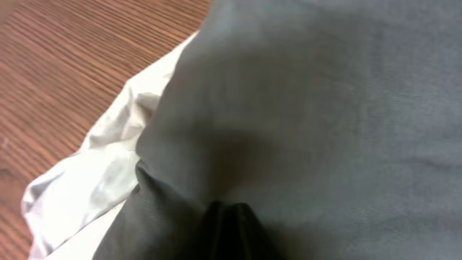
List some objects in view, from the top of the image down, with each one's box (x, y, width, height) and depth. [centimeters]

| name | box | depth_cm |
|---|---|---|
| gray cloth | [95, 0, 367, 260] | 12.8 |
| white cloth | [22, 35, 172, 225] | 11.7 |

